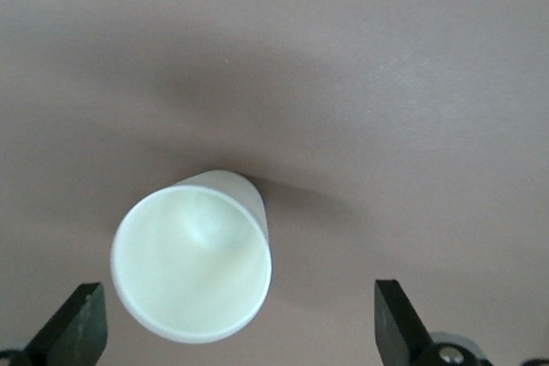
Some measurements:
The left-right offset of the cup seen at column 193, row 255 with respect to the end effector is 1.3 inches to the left.
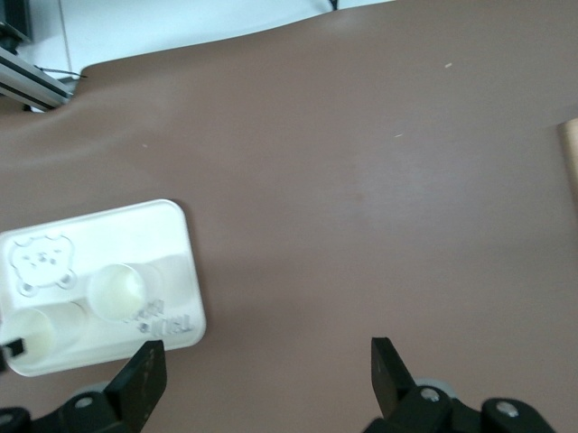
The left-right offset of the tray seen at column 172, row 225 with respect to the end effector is 6.4 inches to the left.
